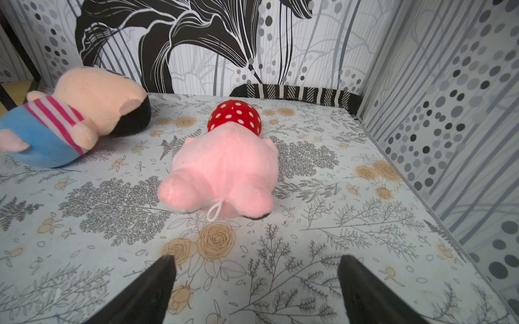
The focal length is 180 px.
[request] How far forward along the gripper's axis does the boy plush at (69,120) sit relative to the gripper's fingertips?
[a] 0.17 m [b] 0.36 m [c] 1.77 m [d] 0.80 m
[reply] [a] 0.17 m
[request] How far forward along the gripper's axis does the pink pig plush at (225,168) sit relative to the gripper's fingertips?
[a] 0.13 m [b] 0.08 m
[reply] [b] 0.08 m
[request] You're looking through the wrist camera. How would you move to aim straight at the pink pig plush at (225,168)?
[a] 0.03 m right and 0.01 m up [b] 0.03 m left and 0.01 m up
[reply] [b] 0.03 m left and 0.01 m up
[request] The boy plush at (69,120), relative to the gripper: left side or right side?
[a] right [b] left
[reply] [b] left
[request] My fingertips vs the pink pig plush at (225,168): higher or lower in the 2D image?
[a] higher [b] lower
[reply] [b] lower
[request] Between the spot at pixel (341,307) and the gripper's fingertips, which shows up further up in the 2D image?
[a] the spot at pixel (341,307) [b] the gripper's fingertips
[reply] [b] the gripper's fingertips
